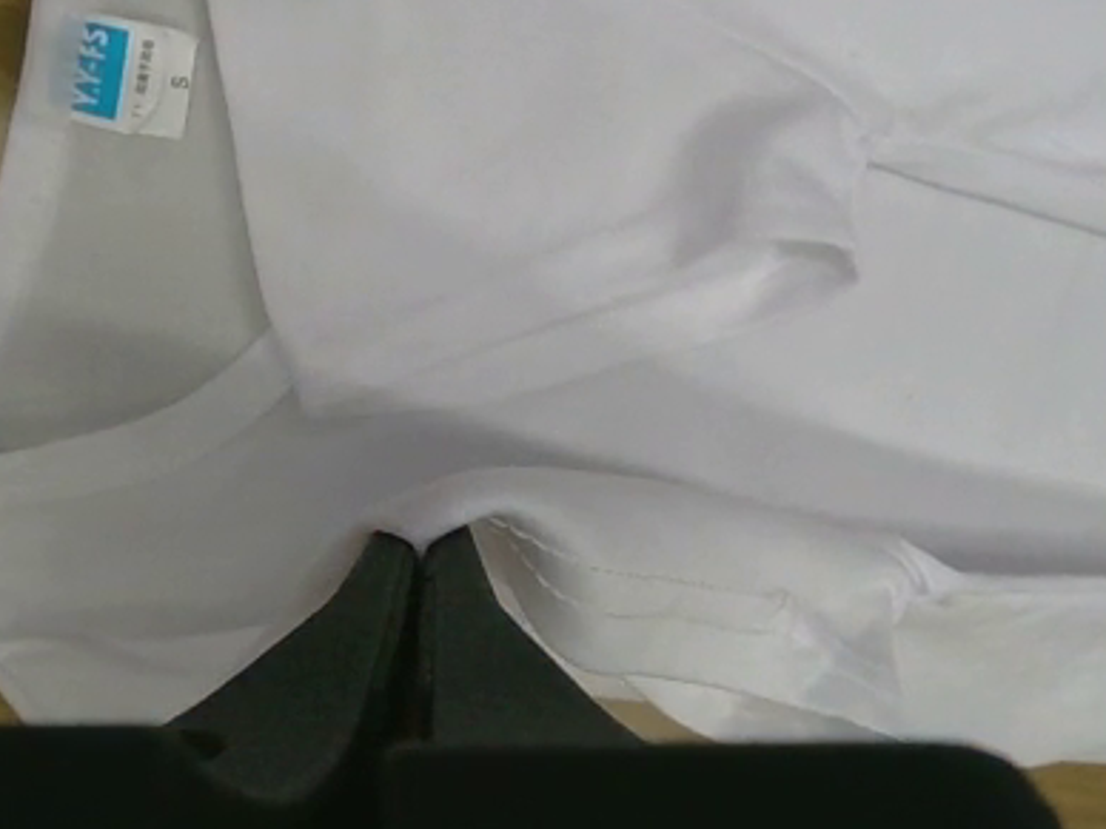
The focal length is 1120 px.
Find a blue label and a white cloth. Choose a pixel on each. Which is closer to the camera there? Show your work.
Blue label: pixel (101, 69), depth ~ 25.8 cm
White cloth: pixel (1039, 397), depth ~ 35.6 cm
Depths: 25.8 < 35.6
Answer: blue label
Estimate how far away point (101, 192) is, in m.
0.262
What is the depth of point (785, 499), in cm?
33.2
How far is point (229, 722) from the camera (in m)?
0.081
